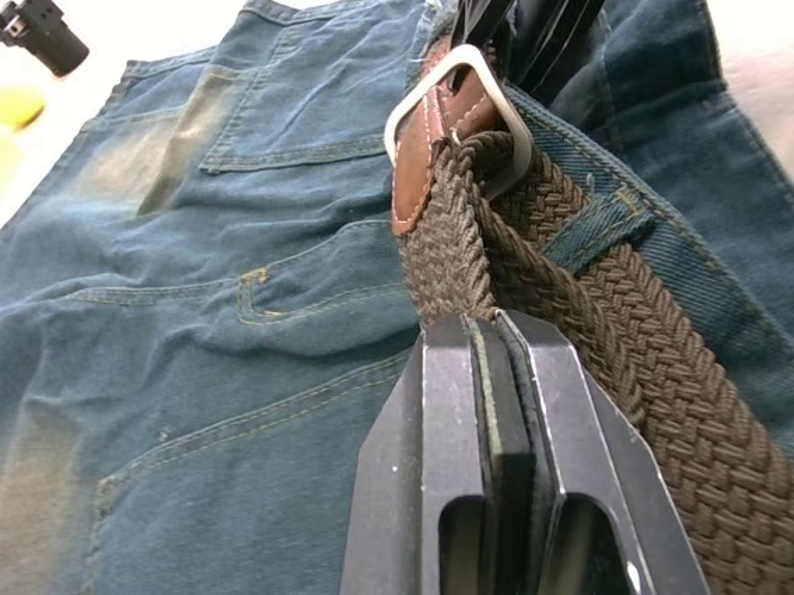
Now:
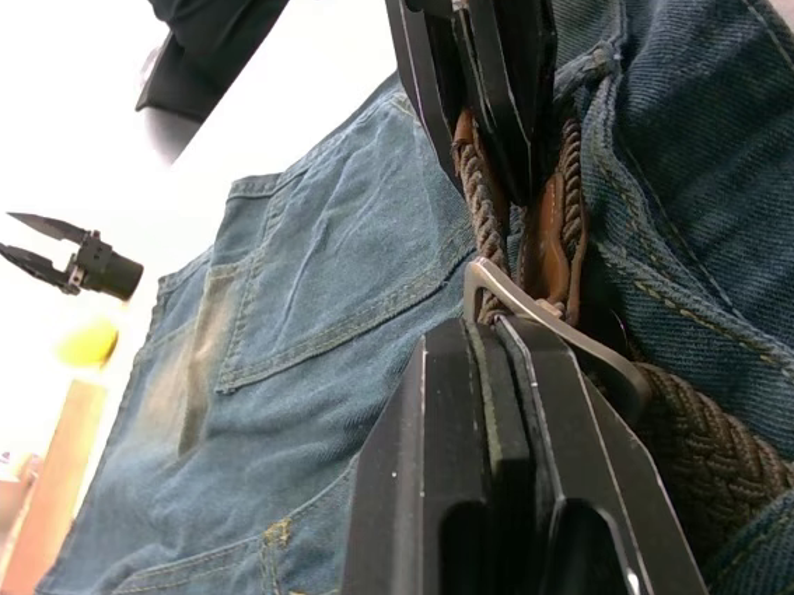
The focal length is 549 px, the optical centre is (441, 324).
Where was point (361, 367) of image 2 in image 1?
[358, 180]
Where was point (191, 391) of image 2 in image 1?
[167, 163]
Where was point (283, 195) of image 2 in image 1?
[299, 30]
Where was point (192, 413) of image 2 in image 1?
[164, 182]
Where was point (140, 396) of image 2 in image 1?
[84, 162]
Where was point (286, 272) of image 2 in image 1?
[291, 95]
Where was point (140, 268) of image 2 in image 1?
[86, 50]
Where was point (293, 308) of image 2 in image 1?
[295, 124]
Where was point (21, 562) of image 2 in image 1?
out of view
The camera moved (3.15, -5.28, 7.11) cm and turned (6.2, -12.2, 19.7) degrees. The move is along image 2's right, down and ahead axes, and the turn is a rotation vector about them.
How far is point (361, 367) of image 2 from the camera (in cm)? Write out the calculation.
Same point in image 1: (358, 180)
Lens distortion: small
With the camera's turn undone = (358, 180) rotated by (-6.2, 12.2, -19.7) degrees = (442, 258)
Shift in y = 258 - 367 = -109 px
Pixels from centre = 258 - 324 = -66 px
Depth = (focal length * move down - pixels from centre * move ahead) / shift = (549 * (-5.28) - (-66) * 7.11) / (-109) = (-2898.72 - (-469.26)) / (-109) = -2429.46 / (-109) = 22.3 cm
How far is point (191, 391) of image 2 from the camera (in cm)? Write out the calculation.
Same point in image 1: (167, 163)
Lens distortion: small
With the camera's turn undone = (167, 163) rotated by (-6.2, 12.2, -19.7) degrees = (278, 308)
Shift in x = 278 - 191 = 87 px
Pixels from centre = 278 - 441 = -163 px
Depth = (focal length * move right - pixels from centre * move ahead) / shift = (549 * 3.15 - (-163) * 7.11) / 87 = (1729.35 - (-1158.93)) / 87 = 2888.28 / 87 = 33.2 cm
